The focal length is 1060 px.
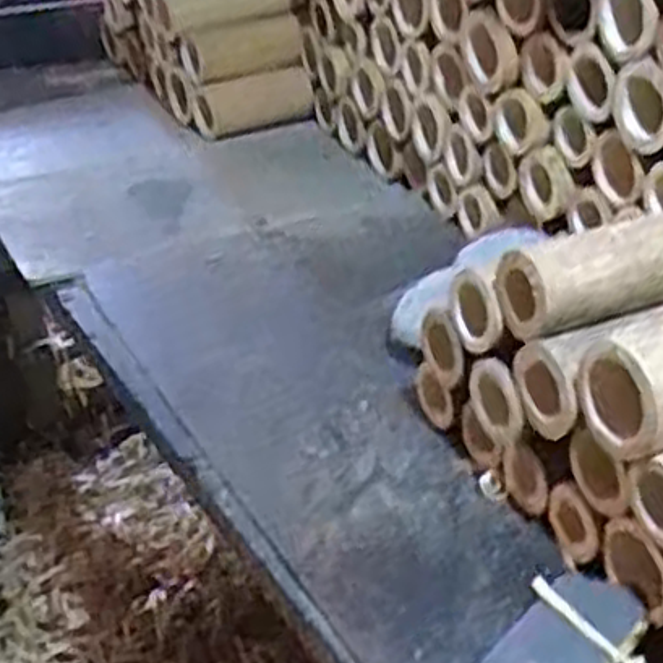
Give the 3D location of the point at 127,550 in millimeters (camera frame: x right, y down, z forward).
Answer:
(-205, 221, 1070)

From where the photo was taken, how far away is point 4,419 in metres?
1.464

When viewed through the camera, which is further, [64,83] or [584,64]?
[64,83]

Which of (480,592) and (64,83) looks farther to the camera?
(64,83)

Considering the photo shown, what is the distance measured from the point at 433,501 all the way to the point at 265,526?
98 millimetres

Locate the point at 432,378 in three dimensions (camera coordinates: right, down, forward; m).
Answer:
(0.062, 0.029, 0.654)

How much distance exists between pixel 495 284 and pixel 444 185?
37.9 cm

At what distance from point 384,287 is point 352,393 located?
0.493 feet

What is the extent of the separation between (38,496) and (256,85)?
53.5 centimetres

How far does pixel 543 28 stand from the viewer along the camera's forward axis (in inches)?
29.56

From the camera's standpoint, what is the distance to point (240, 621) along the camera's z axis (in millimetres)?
1044

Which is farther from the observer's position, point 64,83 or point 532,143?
point 64,83

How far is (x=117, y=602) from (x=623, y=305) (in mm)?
688

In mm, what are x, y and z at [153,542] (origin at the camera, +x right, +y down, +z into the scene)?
(-179, 212, 1067)

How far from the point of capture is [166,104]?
44.40 inches

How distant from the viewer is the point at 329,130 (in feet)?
3.665

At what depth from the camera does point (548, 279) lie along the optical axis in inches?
20.15

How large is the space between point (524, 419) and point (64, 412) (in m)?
1.004

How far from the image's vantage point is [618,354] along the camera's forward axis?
48.2cm

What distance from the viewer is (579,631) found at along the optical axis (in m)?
0.510

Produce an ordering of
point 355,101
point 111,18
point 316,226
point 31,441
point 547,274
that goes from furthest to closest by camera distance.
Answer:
point 31,441 > point 111,18 > point 355,101 > point 316,226 > point 547,274

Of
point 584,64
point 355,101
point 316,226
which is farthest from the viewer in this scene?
point 355,101

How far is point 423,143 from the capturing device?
0.940m
